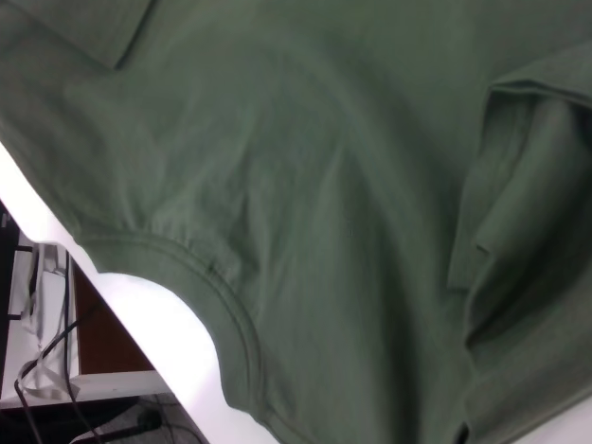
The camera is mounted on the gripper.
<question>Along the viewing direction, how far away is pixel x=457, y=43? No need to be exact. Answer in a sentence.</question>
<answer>Along the camera's viewing axis, pixel x=457, y=43 is 26 cm out.</answer>
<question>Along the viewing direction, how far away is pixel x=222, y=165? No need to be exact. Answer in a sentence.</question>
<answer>Along the camera's viewing axis, pixel x=222, y=165 is 33 cm out.</answer>
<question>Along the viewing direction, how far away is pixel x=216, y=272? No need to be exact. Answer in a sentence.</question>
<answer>Along the camera's viewing axis, pixel x=216, y=272 is 32 cm out.</answer>
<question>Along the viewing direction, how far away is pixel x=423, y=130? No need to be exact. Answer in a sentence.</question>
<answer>Along the camera's viewing axis, pixel x=423, y=130 is 27 cm out.</answer>
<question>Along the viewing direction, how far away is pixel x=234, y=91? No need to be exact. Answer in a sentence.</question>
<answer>Along the camera's viewing axis, pixel x=234, y=91 is 34 cm out.</answer>
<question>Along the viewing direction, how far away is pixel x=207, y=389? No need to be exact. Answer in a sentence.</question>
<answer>Along the camera's viewing axis, pixel x=207, y=389 is 32 cm out.</answer>
